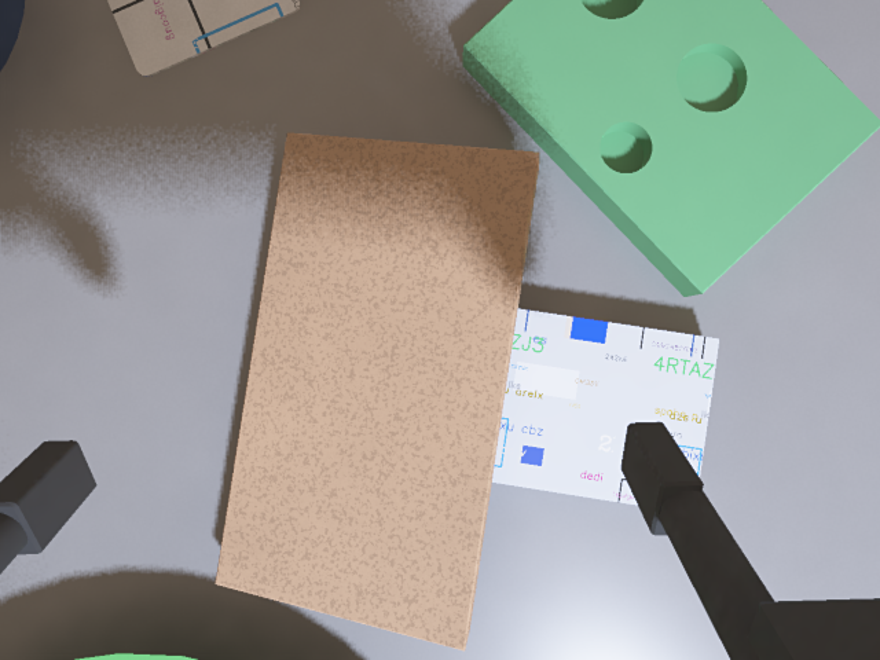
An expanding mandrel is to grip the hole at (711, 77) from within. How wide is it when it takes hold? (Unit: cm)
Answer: 1.9 cm
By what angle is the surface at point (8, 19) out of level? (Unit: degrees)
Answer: 90°
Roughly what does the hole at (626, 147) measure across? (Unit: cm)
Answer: 1.4 cm
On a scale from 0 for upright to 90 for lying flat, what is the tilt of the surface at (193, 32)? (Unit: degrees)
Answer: 90°
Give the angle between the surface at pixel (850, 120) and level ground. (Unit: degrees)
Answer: 0°
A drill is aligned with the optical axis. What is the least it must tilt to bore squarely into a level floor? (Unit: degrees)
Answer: 2°
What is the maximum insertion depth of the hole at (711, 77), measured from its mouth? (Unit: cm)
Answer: 0.4 cm
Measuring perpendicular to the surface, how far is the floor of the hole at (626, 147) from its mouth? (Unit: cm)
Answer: 0.6 cm
